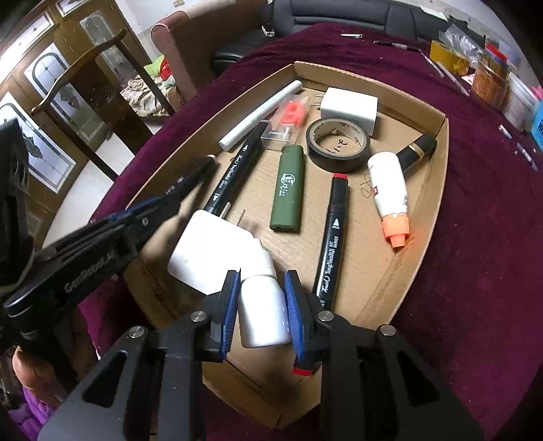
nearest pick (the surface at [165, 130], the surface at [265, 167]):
The surface at [265, 167].
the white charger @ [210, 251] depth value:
5.0 inches.
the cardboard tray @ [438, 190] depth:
4.2 inches.
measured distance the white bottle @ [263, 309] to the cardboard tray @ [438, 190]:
5.5 inches.
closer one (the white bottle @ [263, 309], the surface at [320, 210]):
The white bottle @ [263, 309].
